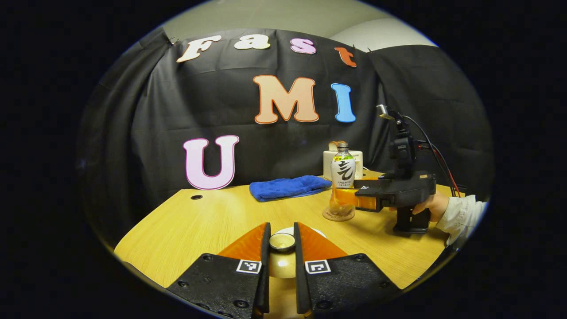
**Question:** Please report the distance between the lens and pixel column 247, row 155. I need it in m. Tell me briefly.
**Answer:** Looking through the camera, pixel column 247, row 155 is about 0.762 m away.

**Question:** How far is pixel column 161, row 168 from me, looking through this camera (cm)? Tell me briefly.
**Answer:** From the viewpoint of this photo, pixel column 161, row 168 is 58.4 cm away.

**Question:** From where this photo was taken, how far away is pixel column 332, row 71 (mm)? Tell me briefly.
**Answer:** Pixel column 332, row 71 appears at a camera distance of 768 mm.

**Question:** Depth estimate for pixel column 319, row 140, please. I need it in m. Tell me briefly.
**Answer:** Pixel column 319, row 140 sits 0.835 m from the camera.

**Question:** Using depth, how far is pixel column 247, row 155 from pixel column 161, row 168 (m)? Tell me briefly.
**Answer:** Between pixel column 247, row 155 and pixel column 161, row 168, the distance is 0.538 m.

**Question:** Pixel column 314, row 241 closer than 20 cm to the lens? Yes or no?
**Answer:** Yes

